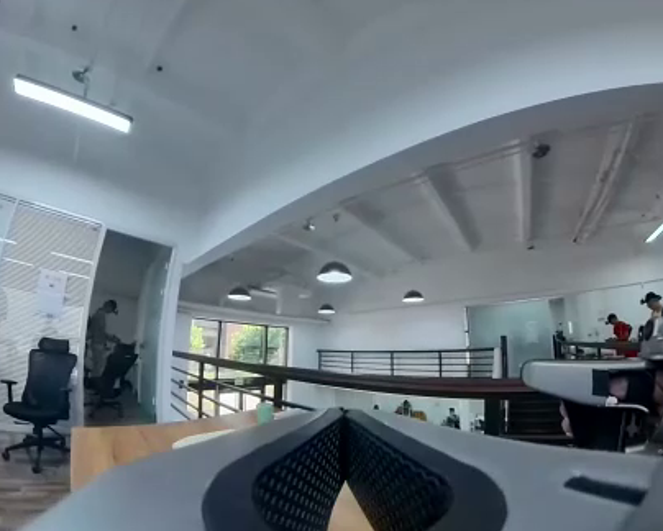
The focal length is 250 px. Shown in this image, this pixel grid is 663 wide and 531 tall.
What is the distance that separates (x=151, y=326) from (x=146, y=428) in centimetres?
281.2

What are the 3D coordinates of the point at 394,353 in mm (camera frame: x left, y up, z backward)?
(-1854, -2577, -6831)

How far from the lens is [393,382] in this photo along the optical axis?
3.458 feet

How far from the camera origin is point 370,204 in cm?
449.7

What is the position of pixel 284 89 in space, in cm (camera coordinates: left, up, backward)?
(51.3, 190.5, -239.2)

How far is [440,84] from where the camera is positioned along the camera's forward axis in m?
1.255

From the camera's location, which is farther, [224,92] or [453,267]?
[453,267]

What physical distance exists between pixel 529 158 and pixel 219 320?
7430 mm

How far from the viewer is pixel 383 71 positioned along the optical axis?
165.1cm

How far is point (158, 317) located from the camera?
2836 millimetres

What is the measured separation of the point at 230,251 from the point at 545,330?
26.492 feet

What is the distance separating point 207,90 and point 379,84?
1951mm

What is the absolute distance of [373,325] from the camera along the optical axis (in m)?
7.512

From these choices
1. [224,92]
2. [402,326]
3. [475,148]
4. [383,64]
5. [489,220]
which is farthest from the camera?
[402,326]

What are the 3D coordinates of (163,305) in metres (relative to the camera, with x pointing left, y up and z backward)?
(2.114, -0.466, -2.770)

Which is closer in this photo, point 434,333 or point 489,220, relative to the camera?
point 489,220

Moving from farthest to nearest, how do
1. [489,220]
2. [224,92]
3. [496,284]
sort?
1. [496,284]
2. [489,220]
3. [224,92]

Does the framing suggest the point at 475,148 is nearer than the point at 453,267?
Yes

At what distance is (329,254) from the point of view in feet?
20.524

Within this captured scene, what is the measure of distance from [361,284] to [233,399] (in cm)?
533.0

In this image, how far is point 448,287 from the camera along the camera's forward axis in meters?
6.465

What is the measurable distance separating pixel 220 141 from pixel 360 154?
2503 mm

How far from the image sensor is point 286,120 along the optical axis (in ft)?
7.756
